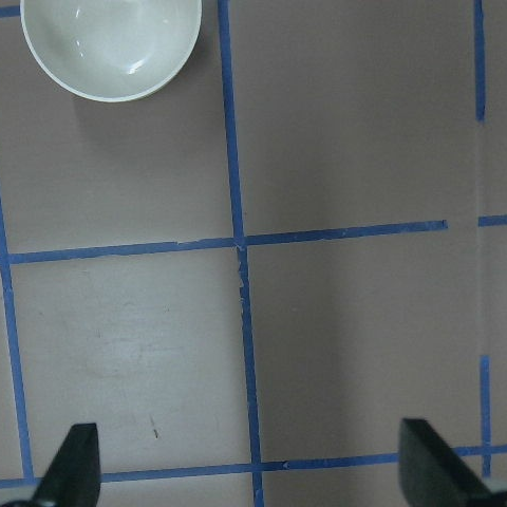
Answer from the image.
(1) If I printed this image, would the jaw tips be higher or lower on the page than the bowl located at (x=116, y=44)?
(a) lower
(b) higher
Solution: (a)
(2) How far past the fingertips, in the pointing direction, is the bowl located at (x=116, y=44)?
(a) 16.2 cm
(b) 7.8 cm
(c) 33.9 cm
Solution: (c)
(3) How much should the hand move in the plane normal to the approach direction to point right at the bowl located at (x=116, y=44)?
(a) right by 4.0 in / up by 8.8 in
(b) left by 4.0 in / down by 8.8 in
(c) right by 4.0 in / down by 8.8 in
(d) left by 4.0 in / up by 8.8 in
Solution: (d)
